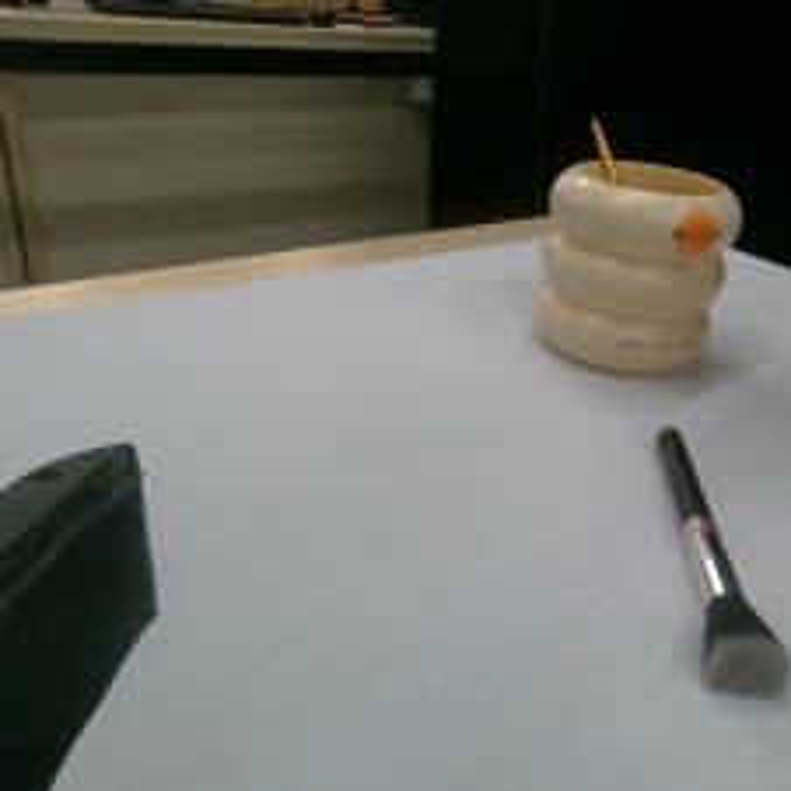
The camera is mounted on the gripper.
Would the horizontal pixel coordinate of the centre be smaller than that of the cup?
yes
To get the cup out of the picture by the shortest sideways route, do I slide it right or left?
right
